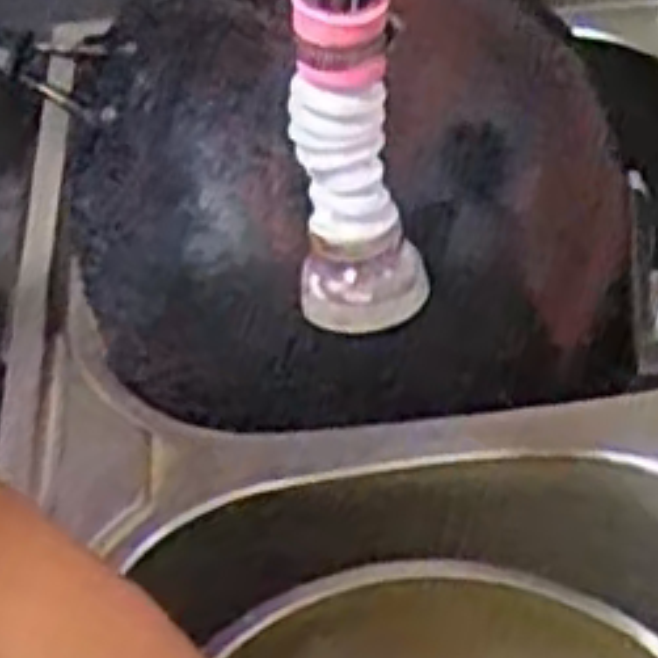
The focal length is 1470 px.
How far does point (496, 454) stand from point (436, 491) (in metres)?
0.033

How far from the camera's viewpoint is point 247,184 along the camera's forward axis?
2.363 ft

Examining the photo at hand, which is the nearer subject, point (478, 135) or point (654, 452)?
point (654, 452)

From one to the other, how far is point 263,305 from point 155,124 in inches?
4.22

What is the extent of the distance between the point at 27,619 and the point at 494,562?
1.261 feet

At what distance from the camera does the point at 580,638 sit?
2.320 ft

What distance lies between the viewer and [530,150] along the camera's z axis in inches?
29.17

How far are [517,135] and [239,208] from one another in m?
0.148

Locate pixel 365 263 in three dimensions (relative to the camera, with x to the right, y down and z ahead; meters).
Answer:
(0.012, -0.021, 0.476)

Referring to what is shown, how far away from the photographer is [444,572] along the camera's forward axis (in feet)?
2.248

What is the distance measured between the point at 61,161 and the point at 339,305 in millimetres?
320

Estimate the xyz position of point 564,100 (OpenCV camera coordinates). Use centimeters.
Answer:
(12.5, -12.1, 76.6)

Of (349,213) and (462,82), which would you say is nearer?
(349,213)

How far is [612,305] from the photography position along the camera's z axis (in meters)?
0.762

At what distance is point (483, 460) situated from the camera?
0.683 meters

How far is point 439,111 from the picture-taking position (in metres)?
0.725

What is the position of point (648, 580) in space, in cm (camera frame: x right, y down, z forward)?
(14.3, 11.2, 66.6)

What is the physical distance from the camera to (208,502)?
692 millimetres

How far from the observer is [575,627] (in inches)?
27.84

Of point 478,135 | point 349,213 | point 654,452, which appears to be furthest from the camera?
point 478,135

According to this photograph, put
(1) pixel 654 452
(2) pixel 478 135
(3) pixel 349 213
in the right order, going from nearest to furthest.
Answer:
(3) pixel 349 213 → (1) pixel 654 452 → (2) pixel 478 135

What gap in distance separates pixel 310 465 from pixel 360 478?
0.080 feet
